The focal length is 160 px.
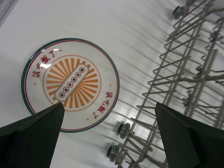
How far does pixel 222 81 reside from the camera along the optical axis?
1.310ft

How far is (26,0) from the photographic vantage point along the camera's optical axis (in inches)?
13.44

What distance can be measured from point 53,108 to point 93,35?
26.8cm

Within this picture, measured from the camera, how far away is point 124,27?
37.9cm

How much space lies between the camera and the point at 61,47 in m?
0.338

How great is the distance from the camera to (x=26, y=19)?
0.336 meters

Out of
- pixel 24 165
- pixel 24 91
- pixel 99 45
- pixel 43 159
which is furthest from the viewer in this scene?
pixel 99 45

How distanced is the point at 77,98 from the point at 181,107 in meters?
0.249

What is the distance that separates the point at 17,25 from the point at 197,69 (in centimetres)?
42.4

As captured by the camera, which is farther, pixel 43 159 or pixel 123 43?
pixel 123 43

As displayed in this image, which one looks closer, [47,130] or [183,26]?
[47,130]

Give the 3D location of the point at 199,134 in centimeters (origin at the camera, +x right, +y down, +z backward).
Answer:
(4.1, 2.4, -7.1)

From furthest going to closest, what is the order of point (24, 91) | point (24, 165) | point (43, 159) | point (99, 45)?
point (99, 45) > point (24, 91) > point (43, 159) > point (24, 165)

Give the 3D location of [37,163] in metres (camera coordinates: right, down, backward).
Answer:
(-0.048, 0.051, -0.098)

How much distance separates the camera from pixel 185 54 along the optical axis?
38.9cm

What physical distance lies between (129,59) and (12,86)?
0.258 m

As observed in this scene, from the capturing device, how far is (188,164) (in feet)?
0.265

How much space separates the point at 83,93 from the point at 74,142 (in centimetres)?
10.3

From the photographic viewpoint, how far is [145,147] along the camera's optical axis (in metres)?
0.210

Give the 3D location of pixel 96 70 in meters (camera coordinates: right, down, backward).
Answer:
(-0.035, -0.030, -0.347)

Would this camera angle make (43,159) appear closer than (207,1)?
Yes

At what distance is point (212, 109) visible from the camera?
1.268 feet

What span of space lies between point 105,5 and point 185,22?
210 mm
